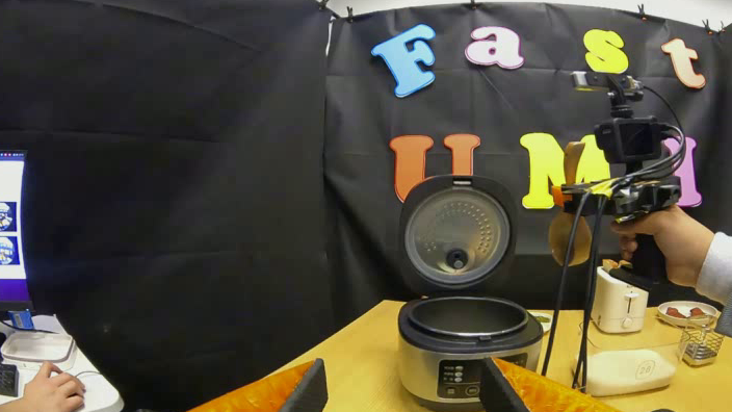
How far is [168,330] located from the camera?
0.772 meters

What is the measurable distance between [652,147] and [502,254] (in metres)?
0.367

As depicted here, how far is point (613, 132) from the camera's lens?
0.265 meters

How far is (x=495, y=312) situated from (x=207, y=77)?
1.038m

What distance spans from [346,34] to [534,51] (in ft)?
2.702

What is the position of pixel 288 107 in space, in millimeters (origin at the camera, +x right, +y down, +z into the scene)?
(-290, -404, 1142)

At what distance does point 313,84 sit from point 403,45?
422 mm

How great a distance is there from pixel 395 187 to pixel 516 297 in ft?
2.017

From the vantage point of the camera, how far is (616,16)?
3.019 feet

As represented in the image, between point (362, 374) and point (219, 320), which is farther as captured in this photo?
point (219, 320)

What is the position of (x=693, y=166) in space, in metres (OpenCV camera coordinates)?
(1.207, -0.194, 0.779)

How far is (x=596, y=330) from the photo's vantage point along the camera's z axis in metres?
0.656

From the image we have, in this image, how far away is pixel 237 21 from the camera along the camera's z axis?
915 mm

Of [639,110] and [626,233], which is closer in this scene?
[626,233]

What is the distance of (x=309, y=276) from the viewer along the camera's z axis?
3.865 ft

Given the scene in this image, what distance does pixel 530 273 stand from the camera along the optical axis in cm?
99.9

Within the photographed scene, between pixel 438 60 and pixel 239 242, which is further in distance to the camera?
pixel 438 60

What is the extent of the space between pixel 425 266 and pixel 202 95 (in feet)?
2.764

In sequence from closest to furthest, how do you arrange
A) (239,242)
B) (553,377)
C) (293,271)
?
(553,377)
(239,242)
(293,271)

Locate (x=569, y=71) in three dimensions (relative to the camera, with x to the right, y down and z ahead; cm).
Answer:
(76.3, -61.5, 101.5)

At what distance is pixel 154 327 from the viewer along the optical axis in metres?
0.738

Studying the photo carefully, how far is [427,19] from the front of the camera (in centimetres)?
121.9

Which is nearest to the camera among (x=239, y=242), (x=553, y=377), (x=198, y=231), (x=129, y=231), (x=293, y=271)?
(x=553, y=377)
